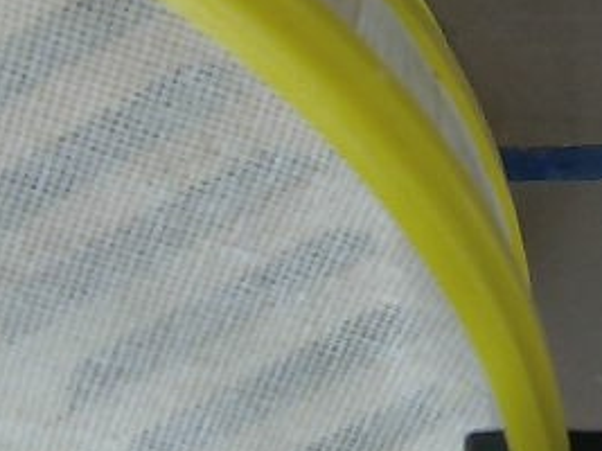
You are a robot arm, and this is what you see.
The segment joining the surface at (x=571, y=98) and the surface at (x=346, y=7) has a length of 7.0 inches.
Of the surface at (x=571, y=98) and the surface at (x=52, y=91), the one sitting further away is the surface at (x=571, y=98).
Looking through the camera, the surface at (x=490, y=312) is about 4.7 inches away.
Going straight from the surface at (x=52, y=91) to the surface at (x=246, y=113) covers 1.0 inches.
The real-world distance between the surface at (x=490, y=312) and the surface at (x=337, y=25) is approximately 1.5 inches.
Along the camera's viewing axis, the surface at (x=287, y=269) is 6.2 inches out.
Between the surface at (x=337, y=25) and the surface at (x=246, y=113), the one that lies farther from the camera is the surface at (x=246, y=113).
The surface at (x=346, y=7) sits 4.4 inches from the camera.
